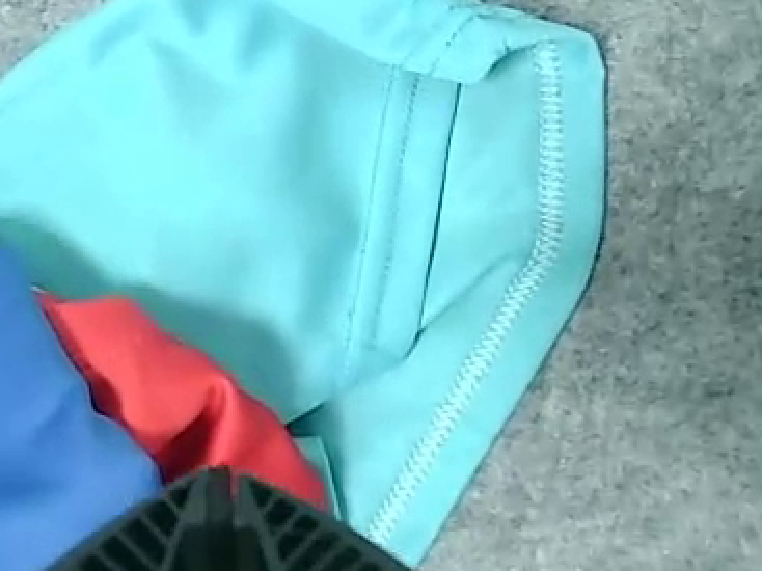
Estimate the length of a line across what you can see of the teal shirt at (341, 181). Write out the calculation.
True size ~ 13.3 cm
Endpoints: (108, 2), (551, 342)
Apparent size = sqrt((551 - 108)**2 + (342 - 2)**2) = 558 px
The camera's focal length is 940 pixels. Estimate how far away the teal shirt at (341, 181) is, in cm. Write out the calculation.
Depth = focal length * true size / apparent size = 940 * 13.3 / 558 = 22.4 cm
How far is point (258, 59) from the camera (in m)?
0.223
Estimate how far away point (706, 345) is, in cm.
22.3
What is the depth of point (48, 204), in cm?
22.4
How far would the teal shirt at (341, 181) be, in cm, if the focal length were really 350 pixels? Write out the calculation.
Depth = focal length * true size / apparent size = 350 * 13.3 / 558 = 8.3 cm
